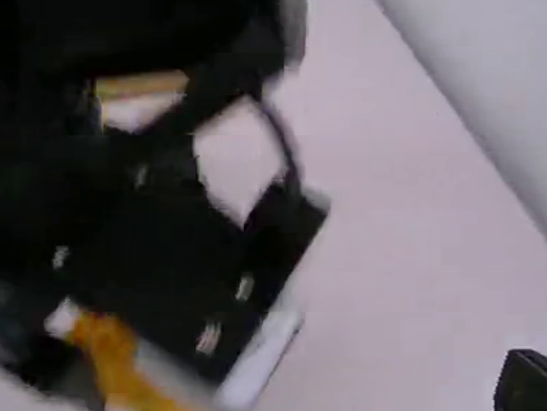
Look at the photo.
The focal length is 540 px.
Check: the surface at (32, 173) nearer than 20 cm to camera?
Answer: Yes
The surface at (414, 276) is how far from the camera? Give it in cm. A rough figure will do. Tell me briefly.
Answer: Around 43 cm.
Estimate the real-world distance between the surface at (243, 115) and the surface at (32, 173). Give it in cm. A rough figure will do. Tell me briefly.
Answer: Looks like 36 cm.
